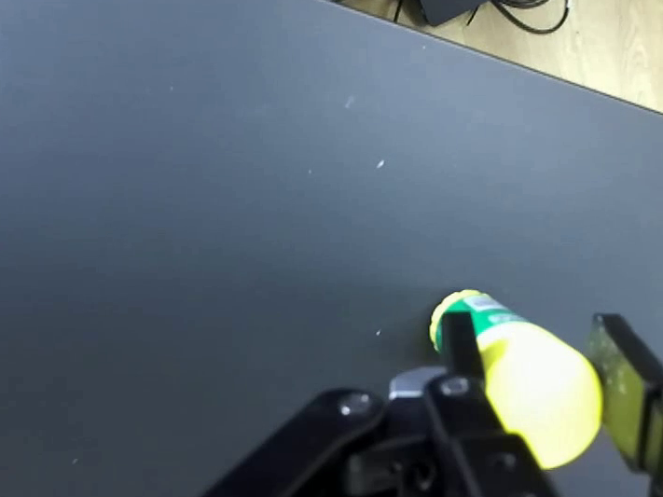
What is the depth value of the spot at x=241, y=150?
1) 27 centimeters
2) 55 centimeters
1) 27 centimeters
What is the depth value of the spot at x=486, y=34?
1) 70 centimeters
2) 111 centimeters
2) 111 centimeters
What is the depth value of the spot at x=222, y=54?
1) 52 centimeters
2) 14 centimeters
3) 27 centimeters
3) 27 centimeters
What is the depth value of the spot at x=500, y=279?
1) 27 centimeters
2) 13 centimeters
1) 27 centimeters
